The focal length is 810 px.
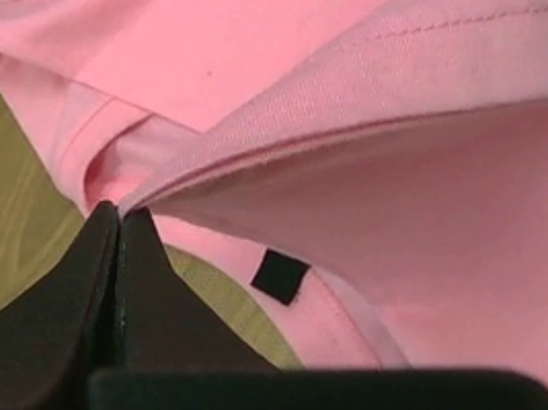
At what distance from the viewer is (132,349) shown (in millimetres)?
81

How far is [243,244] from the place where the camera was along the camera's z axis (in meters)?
0.29

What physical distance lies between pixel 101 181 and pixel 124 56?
5.0cm

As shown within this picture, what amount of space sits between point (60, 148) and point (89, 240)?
19.9 centimetres

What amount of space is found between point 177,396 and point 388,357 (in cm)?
23.8

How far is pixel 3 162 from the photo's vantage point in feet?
1.11

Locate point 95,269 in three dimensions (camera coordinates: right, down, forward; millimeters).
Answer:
(-24, 9, 107)

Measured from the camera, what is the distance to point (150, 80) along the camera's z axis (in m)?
0.30

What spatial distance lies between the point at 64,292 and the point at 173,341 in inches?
0.80

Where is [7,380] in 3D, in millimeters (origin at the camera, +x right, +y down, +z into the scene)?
(-24, 16, 70)

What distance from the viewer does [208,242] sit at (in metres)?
0.29

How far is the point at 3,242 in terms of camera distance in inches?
13.24

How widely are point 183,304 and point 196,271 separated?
0.20 m

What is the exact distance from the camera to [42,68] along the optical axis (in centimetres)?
30.9

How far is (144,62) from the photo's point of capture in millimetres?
304

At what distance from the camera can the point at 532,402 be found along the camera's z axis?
0.115ft

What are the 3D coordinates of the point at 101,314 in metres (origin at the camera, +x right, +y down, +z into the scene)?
(-0.020, 0.013, 0.093)
